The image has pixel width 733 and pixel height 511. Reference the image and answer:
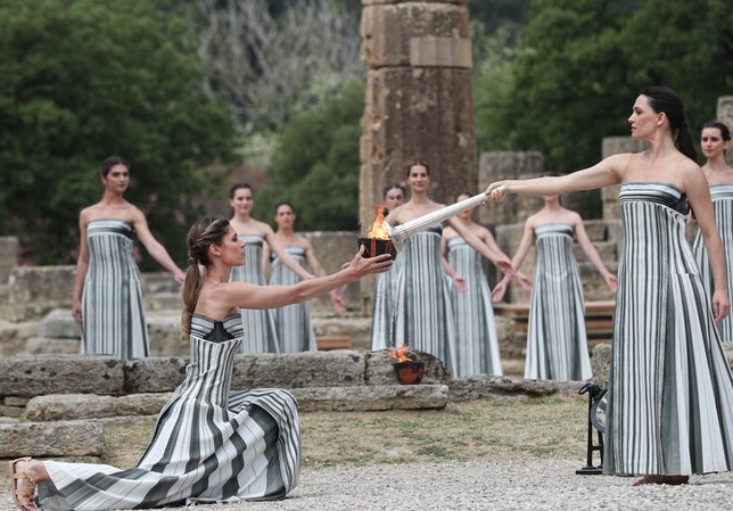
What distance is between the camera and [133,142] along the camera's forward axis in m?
37.1

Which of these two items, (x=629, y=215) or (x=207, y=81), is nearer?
(x=629, y=215)

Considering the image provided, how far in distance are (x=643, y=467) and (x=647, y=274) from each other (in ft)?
3.12

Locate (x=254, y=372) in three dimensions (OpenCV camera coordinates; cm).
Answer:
(-78, 82, 1285)

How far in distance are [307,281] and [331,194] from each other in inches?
1501

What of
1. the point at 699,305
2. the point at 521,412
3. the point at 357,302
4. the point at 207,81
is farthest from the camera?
the point at 207,81

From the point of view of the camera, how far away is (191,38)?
153 feet

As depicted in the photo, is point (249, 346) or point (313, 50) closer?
point (249, 346)

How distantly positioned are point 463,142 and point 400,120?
0.78 meters

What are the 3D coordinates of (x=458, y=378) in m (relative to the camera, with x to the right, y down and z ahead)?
(0.68, 0.91, 13.56)

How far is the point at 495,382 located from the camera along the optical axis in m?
13.5

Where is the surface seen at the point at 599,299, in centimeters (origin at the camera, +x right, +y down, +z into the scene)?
(294, 56, 2317)

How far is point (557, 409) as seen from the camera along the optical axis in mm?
12901

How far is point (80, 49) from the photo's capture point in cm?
3640

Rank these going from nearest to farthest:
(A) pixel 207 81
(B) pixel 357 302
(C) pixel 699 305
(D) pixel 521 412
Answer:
(C) pixel 699 305
(D) pixel 521 412
(B) pixel 357 302
(A) pixel 207 81

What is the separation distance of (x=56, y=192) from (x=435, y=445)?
2488 centimetres

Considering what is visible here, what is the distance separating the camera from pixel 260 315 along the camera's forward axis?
1670 centimetres

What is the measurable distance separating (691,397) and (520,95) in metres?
31.6

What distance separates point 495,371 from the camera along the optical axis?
54.6 feet

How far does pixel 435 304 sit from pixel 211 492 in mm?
6834

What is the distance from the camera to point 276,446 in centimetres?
933

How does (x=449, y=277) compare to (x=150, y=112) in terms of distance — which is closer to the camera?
(x=449, y=277)

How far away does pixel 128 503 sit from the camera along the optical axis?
8.99m
